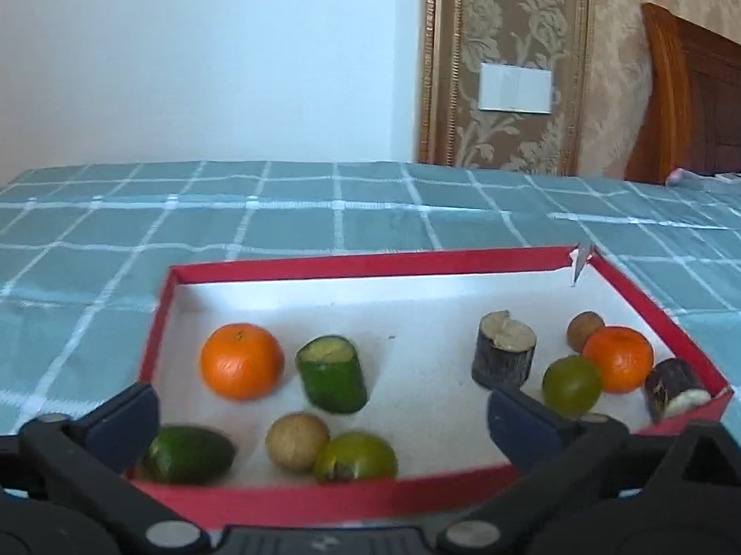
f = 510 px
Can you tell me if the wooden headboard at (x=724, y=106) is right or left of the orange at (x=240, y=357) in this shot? Right
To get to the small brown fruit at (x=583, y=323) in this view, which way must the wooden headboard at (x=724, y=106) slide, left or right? Left
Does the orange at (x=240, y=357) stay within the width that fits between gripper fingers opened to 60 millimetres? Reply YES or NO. YES
